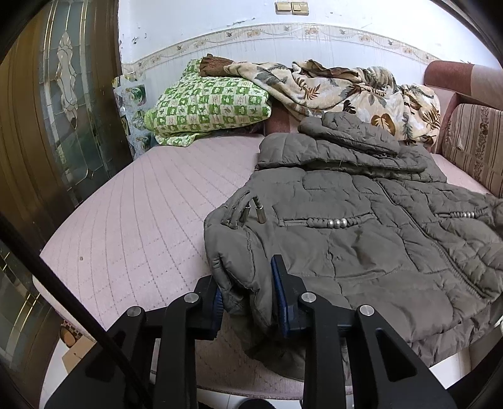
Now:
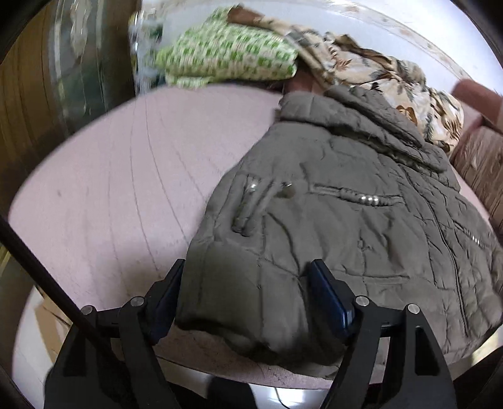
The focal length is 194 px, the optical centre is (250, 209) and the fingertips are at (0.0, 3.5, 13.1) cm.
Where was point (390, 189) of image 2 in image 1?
[360, 210]
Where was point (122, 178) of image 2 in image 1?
[132, 239]
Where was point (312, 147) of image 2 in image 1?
[284, 189]
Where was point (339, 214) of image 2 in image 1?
[306, 236]
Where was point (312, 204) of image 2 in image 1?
[280, 232]
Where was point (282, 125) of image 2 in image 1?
[258, 174]
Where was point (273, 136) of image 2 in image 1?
[249, 187]
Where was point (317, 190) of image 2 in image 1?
[286, 223]
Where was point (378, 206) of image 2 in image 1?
[347, 227]
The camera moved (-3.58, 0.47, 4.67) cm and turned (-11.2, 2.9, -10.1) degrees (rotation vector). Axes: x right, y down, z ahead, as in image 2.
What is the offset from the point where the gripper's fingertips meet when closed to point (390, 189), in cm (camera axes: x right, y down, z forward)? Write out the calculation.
In image 1: (360, 210)
Lens distortion: too large to triangulate
Depth by eye ~ 20.3 cm
Right of the camera ~ 18.1 cm
Down from the camera ~ -2.7 cm
From the fingertips = (right, down, depth) - fingertips = (18.1, -2.7, 20.3) - (0.0, 3.5, 13.1) = (18.1, -6.2, 7.2) cm
Would the fingertips close on that exact spot? no
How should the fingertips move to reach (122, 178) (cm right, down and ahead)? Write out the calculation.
In image 1: (132, 239)
Lens distortion: too large to triangulate
Depth by eye ~ 20.9 cm
Right of the camera ~ -16.5 cm
Down from the camera ~ -4.0 cm
From the fingertips = (right, down, depth) - fingertips = (-16.5, -4.0, 20.9) - (0.0, 3.5, 13.1) = (-16.5, -7.5, 7.8) cm
Would the fingertips close on that exact spot? no
